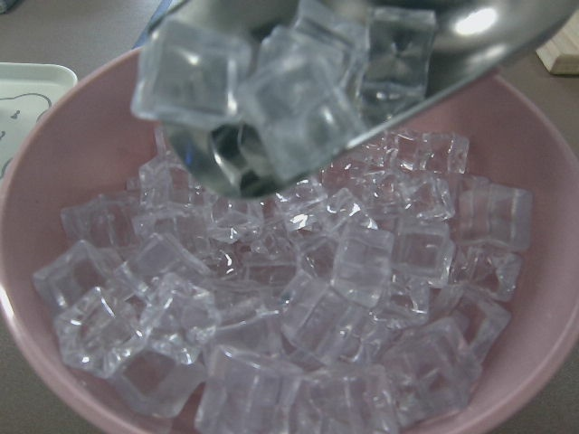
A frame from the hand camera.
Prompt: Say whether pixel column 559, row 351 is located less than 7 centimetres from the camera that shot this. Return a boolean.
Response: False

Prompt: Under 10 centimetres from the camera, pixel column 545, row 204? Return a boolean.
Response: False

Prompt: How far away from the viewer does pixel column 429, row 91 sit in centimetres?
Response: 13.0

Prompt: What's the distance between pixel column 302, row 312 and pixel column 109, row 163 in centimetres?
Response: 11.1

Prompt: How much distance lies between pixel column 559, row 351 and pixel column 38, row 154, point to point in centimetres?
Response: 18.8

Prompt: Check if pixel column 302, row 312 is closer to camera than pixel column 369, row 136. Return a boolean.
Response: False

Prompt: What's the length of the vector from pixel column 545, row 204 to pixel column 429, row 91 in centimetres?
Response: 8.6

